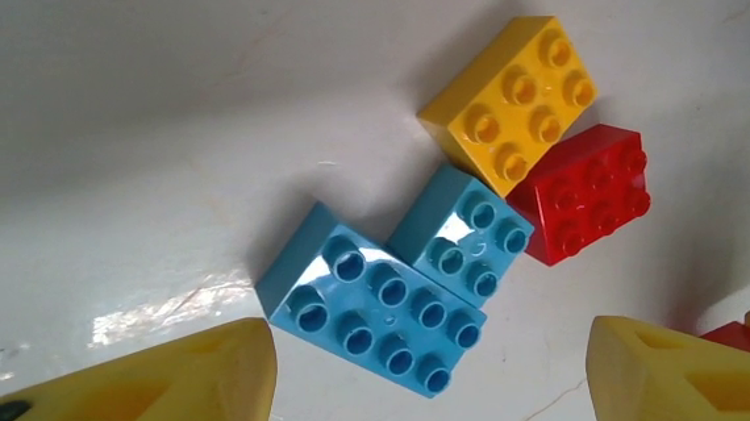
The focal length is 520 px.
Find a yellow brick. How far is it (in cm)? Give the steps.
Location: (513, 103)
Opposite edges: (474, 60), (556, 142)
Apparent size = sqrt((556 - 474)**2 + (142 - 60)**2) = 116 px
Actual size ~ 3.6 cm
Depth = focal length * actual size / apparent size = 520 * 3.6 / 116 = 16.1 cm
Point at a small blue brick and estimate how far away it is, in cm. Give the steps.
Location: (461, 234)
Opposite edges: (415, 203), (508, 267)
Apparent size = sqrt((508 - 415)**2 + (267 - 203)**2) = 113 px
Actual size ~ 3.6 cm
Depth = focal length * actual size / apparent size = 520 * 3.6 / 113 = 16.6 cm
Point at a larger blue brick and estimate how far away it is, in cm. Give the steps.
Location: (334, 290)
Opposite edges: (338, 354), (401, 262)
Apparent size = sqrt((401 - 338)**2 + (354 - 262)**2) = 112 px
Actual size ~ 3.1 cm
Depth = focal length * actual size / apparent size = 520 * 3.1 / 112 = 14.4 cm
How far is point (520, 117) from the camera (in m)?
0.15
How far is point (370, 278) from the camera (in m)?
0.14
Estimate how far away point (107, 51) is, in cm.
12.0
